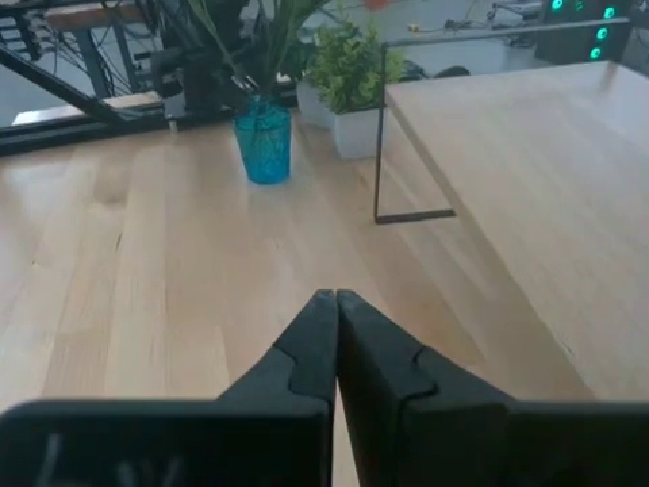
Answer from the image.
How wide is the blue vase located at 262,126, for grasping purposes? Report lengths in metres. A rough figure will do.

about 0.06 m

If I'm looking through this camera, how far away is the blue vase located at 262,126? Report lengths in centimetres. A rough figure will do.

about 51 cm

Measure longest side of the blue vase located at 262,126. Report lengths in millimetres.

about 96 mm

